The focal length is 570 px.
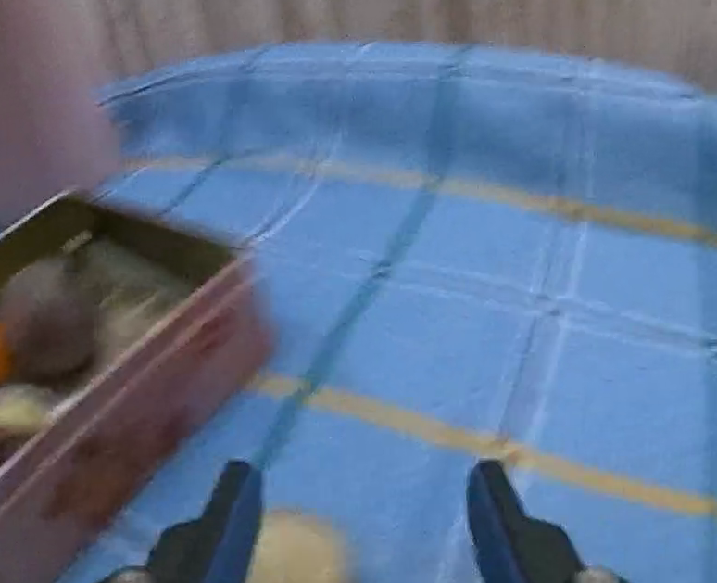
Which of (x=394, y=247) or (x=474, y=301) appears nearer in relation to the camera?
(x=474, y=301)

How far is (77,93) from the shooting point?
1.209 ft

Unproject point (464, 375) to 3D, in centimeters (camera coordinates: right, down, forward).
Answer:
(3.9, 3.1, 20.3)

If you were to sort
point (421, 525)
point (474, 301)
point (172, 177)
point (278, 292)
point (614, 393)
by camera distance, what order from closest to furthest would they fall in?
point (421, 525)
point (614, 393)
point (474, 301)
point (278, 292)
point (172, 177)

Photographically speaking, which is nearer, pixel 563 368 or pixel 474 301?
pixel 563 368

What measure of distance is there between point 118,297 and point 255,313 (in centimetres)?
9.9

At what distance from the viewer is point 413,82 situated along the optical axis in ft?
1.093

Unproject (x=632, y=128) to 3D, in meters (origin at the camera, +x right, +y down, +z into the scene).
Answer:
(0.146, -0.090, 0.272)

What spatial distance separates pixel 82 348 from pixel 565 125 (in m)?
0.266

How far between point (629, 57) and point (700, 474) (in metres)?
1.885

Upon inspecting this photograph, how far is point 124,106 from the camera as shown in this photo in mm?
453

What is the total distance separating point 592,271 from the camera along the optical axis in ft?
0.800

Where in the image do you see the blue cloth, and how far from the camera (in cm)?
(655, 349), 20.1 cm

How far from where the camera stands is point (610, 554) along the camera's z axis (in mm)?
140

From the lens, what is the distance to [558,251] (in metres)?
0.258

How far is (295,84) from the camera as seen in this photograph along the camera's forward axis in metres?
0.369

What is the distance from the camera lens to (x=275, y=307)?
0.816 ft

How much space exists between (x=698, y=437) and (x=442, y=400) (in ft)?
0.307
